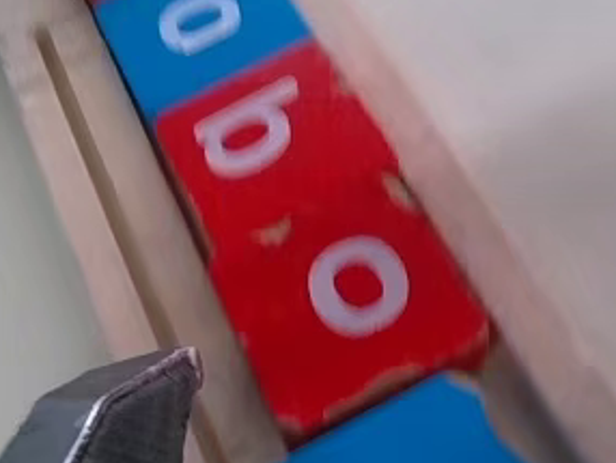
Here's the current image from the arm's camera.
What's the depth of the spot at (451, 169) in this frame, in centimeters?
Around 13.3 centimeters
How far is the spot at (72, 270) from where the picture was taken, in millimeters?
Around 136 millimeters
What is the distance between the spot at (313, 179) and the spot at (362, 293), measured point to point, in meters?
Around 0.021 meters
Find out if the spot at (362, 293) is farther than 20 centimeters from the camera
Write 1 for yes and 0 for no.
0
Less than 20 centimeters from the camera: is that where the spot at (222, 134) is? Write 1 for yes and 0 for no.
1
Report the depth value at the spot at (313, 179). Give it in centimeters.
Around 12.8 centimeters
